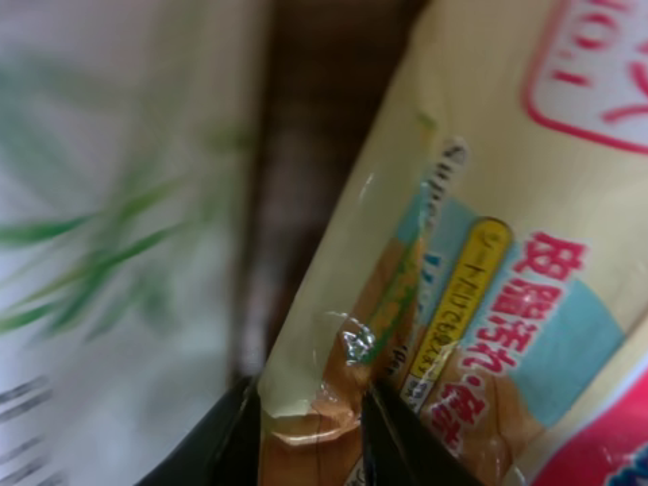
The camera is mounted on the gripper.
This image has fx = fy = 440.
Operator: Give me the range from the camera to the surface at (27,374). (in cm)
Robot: Maybe 11.2 centimetres.
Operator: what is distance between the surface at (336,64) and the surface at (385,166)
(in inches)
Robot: roughly 0.9 inches
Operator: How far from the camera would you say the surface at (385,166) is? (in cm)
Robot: Its depth is about 8.9 centimetres.
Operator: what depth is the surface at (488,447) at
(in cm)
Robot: Roughly 10.1 centimetres.
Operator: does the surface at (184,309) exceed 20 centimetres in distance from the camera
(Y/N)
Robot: N
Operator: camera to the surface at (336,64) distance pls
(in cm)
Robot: The surface at (336,64) sits about 8.0 centimetres away.
